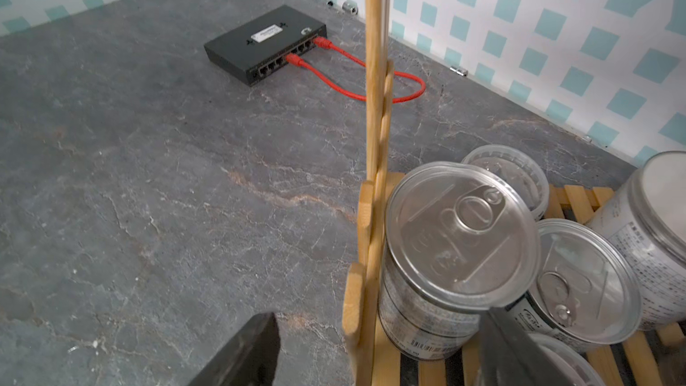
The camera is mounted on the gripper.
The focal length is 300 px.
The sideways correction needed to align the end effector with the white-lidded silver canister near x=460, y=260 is 1.5 in to the right.
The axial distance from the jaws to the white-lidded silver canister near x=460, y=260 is 1.8 in.
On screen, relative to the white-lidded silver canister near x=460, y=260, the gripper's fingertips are lower.
